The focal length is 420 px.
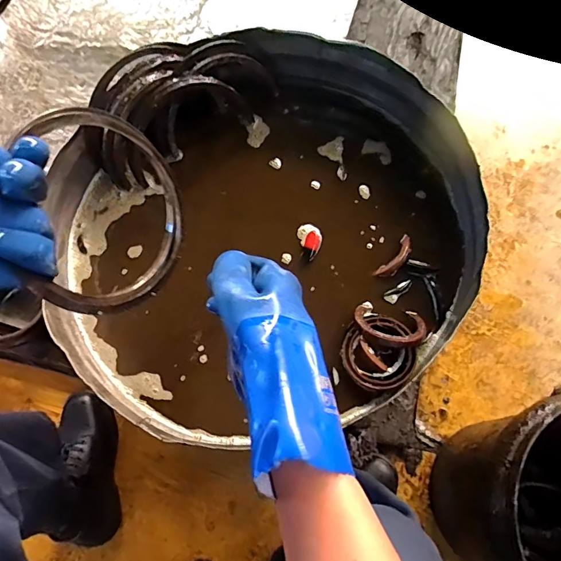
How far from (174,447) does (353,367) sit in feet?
1.415

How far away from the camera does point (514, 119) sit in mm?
1021

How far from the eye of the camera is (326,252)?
565 mm

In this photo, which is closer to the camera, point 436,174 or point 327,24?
point 436,174

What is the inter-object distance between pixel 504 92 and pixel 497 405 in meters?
0.786

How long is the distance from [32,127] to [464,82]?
1.077 metres

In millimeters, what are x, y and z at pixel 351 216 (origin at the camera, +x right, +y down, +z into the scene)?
(100, -90, 585)

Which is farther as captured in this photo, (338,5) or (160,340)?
(338,5)

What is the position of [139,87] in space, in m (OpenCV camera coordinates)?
(-0.187, -0.255, 0.550)

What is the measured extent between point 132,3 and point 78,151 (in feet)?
2.972

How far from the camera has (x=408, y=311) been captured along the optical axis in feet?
1.730

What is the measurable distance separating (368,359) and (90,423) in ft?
1.674

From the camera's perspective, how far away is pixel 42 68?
3.548 feet

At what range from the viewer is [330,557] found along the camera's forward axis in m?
0.263

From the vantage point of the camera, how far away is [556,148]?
3.241 feet

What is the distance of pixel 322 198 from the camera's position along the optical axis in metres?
0.599

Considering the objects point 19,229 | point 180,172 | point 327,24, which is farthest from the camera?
point 327,24

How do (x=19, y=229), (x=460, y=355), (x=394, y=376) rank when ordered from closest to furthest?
(x=19, y=229) < (x=394, y=376) < (x=460, y=355)

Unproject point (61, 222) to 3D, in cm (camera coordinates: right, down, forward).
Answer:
(-30.0, -7.9, 56.9)

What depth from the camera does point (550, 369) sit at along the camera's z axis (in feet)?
2.467

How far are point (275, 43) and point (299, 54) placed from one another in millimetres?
39

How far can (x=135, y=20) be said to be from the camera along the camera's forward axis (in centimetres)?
117.3

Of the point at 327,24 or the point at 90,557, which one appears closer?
the point at 90,557
